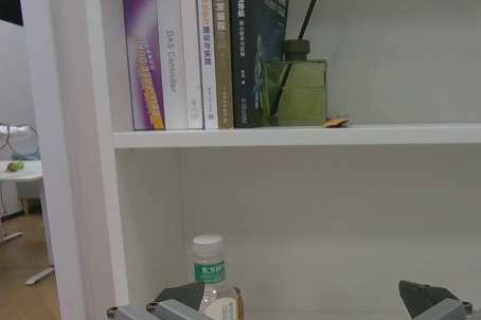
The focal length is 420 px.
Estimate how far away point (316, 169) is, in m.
0.72
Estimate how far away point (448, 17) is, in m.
0.66
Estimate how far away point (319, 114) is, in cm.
57.7
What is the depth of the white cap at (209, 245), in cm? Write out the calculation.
True size ≈ 3.6 cm
Edge pixels: (193, 245), (221, 245)
Apparent size = 221 − 193 = 28 px
Depth = focal length × true size / apparent size = 420 × 3.6 / 28 = 54.0 cm
